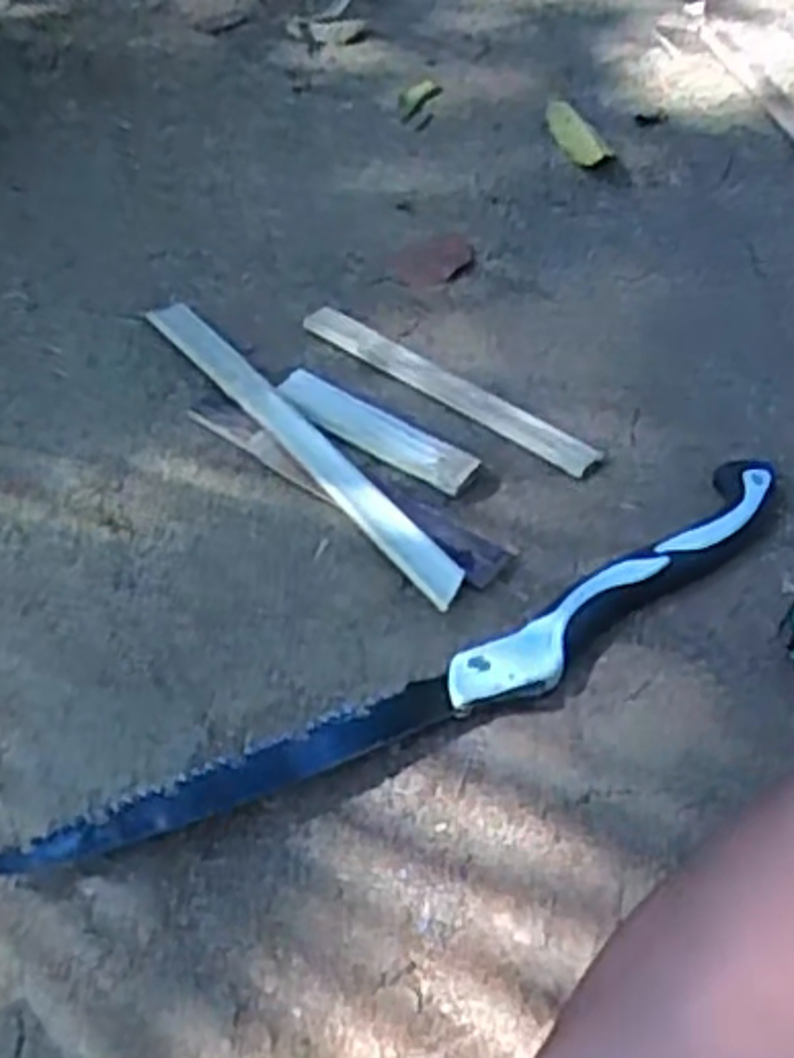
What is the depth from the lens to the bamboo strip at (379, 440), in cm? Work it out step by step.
Edges: (279, 383), (470, 479)
Physical size across the line of sight ≈ 16.6 cm
Size in the image = √((470 − 279)² + (479 − 383)²) = 214 px
Focal length ≈ 1160 px
Distance from the camera = focal length × physical size / size in the image = 1160 × 16.6 / 214 = 90.0 cm
